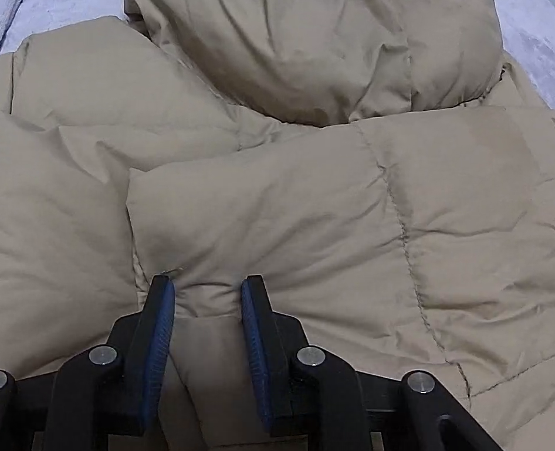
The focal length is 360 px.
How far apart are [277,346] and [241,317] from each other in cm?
2.5

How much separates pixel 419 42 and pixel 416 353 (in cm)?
14.9

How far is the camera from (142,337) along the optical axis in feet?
0.265

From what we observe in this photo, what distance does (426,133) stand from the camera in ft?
0.491

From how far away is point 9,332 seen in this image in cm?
8.2

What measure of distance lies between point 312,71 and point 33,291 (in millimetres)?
134

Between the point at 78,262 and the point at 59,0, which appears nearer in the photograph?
the point at 78,262

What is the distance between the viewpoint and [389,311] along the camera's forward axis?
122 mm

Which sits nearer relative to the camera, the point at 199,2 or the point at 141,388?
the point at 141,388

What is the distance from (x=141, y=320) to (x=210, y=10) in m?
0.125

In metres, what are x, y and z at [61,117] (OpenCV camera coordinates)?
(-0.077, -0.039, 0.110)

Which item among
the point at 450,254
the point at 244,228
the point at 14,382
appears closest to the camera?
the point at 14,382

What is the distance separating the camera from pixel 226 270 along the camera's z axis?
0.365ft

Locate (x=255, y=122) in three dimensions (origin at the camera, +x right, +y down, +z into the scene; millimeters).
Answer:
(-8, -42, 147)

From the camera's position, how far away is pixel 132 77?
12.5cm

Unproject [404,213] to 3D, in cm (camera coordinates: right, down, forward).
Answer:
(4.9, -0.4, 13.3)

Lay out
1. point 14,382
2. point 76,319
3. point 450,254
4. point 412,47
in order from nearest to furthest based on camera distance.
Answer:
point 14,382 < point 76,319 < point 450,254 < point 412,47

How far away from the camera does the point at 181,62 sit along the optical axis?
13.8 cm

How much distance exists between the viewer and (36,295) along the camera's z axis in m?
0.090

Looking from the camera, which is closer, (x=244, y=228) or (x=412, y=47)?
(x=244, y=228)

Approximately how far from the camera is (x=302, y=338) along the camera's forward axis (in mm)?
91

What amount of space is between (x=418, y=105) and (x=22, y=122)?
0.595 feet

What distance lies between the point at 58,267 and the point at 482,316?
16.1 centimetres
